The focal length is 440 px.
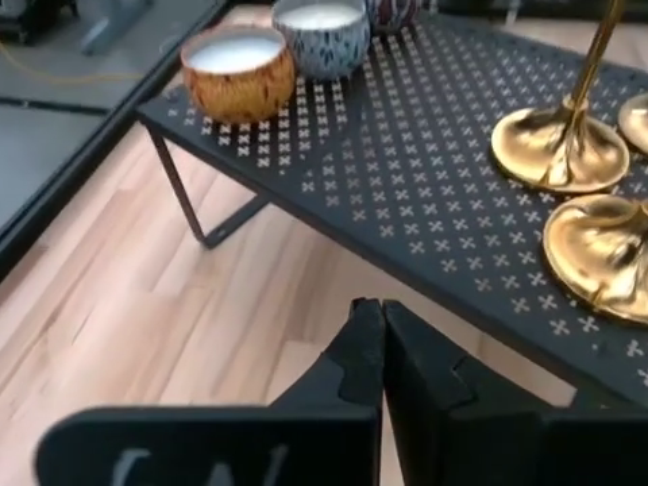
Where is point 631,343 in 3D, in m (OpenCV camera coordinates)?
(0.112, 0.037, 0.153)

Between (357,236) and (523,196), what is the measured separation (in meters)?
0.083

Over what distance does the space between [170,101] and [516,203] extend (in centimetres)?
21.4

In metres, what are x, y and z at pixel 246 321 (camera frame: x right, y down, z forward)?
(-0.058, 0.060, 0.333)

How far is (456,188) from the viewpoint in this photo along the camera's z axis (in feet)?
0.694

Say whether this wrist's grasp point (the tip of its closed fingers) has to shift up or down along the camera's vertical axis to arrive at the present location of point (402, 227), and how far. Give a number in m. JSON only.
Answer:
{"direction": "up", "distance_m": 0.027}

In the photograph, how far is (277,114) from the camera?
0.864 feet

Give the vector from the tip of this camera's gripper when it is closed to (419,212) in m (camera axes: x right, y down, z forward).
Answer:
(0.029, -0.034, 0.094)

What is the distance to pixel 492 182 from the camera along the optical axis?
212 millimetres

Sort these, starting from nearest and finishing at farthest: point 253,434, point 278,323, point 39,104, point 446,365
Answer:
1. point 253,434
2. point 446,365
3. point 278,323
4. point 39,104

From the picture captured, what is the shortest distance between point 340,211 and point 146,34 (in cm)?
289.6

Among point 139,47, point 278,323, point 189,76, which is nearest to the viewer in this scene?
point 189,76

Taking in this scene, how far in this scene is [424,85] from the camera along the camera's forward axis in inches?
10.68

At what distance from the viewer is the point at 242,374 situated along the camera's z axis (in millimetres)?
306

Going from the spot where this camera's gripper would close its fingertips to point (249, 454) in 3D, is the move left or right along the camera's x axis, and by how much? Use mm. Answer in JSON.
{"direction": "left", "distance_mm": 21}

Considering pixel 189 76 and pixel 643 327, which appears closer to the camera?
pixel 643 327

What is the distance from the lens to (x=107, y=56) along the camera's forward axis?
97.34 inches

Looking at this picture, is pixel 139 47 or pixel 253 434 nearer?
pixel 253 434

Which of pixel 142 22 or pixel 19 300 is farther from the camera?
pixel 142 22

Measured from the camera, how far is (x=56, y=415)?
0.300 metres

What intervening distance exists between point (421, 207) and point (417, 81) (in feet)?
0.361

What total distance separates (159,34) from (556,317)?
2.938 metres

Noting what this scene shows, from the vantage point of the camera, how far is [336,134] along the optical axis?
0.806ft

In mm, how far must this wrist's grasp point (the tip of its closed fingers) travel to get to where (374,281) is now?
239

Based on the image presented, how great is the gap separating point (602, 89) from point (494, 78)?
6.3cm

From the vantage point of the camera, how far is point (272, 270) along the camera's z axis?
36.1 cm

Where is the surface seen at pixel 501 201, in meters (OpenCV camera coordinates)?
(0.084, -0.019, 0.203)
